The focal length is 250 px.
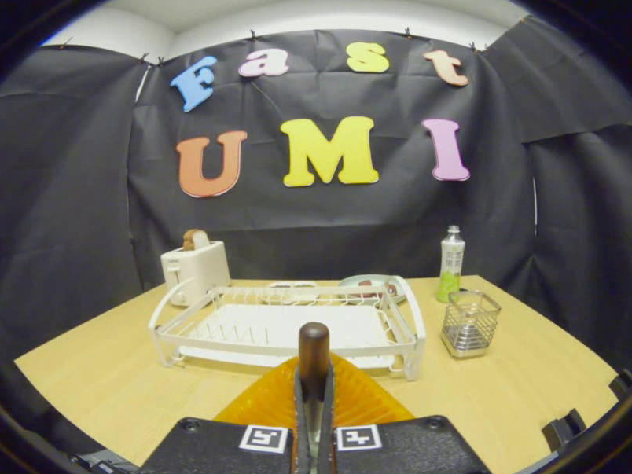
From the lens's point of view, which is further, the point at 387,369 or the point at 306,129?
the point at 306,129

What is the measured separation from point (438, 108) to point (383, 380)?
1081 mm

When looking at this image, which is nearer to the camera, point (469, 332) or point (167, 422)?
point (167, 422)

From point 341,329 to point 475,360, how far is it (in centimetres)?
26.2

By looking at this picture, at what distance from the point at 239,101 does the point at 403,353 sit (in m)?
1.087

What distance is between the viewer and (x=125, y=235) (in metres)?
0.850

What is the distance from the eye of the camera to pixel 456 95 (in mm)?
799

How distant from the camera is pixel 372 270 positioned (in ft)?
3.000

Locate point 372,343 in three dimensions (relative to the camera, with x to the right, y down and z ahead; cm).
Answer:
(9.8, 20.5, 38.8)

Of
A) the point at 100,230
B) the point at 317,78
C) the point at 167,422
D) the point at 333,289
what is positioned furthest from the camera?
the point at 317,78

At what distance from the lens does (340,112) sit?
2.819 ft

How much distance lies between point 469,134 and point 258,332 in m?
1.085

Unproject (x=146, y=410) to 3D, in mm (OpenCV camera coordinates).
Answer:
(-218, 245, 184)

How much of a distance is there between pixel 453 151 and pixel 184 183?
1065mm

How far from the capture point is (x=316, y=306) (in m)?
0.561

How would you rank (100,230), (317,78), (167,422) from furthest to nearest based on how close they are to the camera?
1. (317,78)
2. (100,230)
3. (167,422)

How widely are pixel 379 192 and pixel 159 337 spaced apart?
831 millimetres

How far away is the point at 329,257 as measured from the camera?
92.2 centimetres

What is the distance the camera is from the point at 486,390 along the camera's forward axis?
0.222m

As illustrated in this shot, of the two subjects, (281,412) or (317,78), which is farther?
(317,78)

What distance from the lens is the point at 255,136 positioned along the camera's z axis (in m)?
0.882

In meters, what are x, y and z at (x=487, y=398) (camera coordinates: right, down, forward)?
(0.231, 0.236, 0.203)

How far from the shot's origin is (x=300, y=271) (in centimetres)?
93.4
